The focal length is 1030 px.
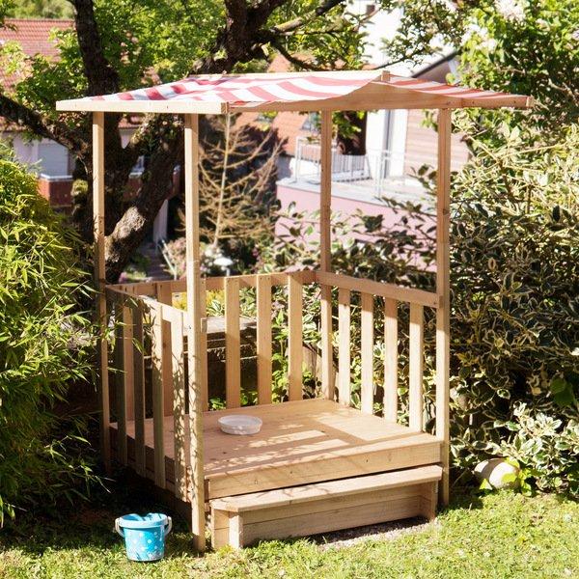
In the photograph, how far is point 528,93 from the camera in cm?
807

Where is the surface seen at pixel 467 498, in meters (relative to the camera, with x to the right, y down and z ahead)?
(0.98, 1.15, 5.67)

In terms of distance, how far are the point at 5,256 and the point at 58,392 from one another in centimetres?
133

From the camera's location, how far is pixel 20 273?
457 centimetres

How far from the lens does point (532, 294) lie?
5988 millimetres

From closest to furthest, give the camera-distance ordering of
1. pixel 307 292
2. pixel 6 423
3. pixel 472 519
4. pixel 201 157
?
pixel 6 423, pixel 472 519, pixel 307 292, pixel 201 157

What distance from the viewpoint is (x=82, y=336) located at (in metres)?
5.64

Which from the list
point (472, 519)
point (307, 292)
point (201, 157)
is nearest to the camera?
point (472, 519)

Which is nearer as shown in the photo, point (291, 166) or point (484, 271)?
point (484, 271)

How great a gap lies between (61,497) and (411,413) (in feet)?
6.36

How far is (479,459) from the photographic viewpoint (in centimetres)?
587

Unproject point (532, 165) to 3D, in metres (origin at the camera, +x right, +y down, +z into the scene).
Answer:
(1.53, -0.78, 6.46)

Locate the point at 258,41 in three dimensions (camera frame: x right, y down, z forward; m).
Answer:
(-0.21, -1.69, 7.02)

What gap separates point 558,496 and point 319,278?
75.0 inches

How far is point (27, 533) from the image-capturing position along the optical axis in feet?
16.0

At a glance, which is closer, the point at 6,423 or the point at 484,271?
the point at 6,423

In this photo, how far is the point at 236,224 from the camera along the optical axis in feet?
72.1

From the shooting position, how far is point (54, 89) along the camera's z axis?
287 inches

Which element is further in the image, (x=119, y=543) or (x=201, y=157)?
(x=201, y=157)

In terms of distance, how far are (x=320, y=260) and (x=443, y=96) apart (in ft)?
5.44

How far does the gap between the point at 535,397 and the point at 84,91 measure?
3.81 metres

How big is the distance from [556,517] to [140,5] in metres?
4.77

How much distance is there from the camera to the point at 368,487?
5.09 metres
